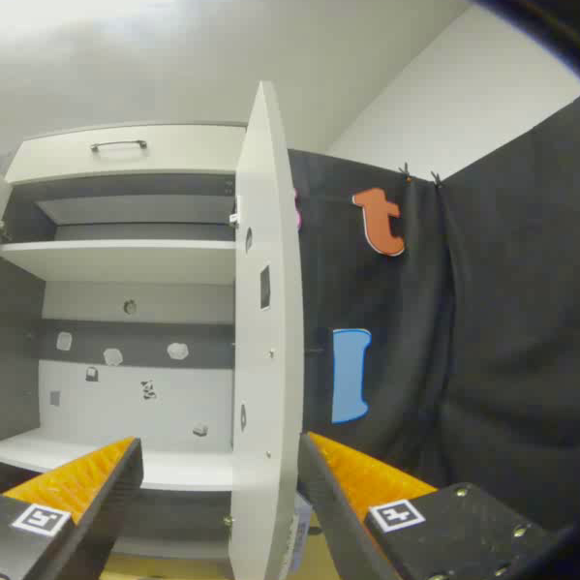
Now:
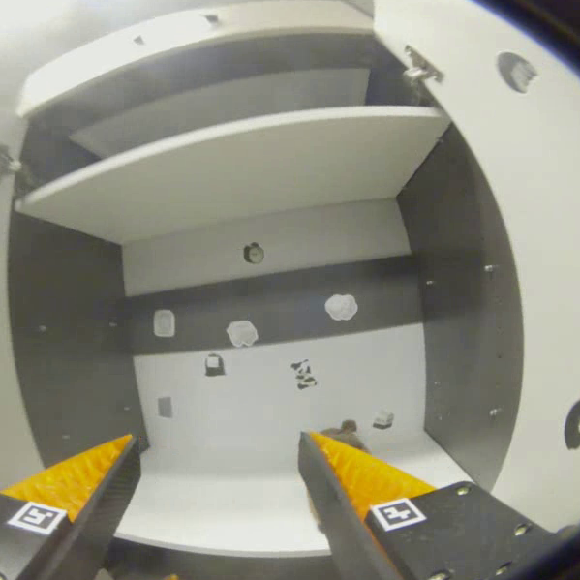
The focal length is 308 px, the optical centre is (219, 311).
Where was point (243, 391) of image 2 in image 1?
[108, 395]
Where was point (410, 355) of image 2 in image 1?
[219, 389]
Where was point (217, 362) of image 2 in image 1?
[94, 373]
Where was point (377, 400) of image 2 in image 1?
[195, 415]
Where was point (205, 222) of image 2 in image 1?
[105, 279]
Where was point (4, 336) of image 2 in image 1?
out of view
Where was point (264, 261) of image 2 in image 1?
[135, 313]
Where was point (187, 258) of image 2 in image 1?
[88, 300]
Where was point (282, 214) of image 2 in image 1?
[155, 283]
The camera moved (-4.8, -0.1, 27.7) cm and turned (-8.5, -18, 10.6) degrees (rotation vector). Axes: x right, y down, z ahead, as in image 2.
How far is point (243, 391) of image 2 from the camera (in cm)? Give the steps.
Same point in image 1: (108, 395)
Lens distortion: too large to triangulate
Estimated depth ≈ 50.3 cm
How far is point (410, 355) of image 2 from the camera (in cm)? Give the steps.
Same point in image 1: (219, 389)
Lens distortion: too large to triangulate
Estimated depth ≈ 42.6 cm
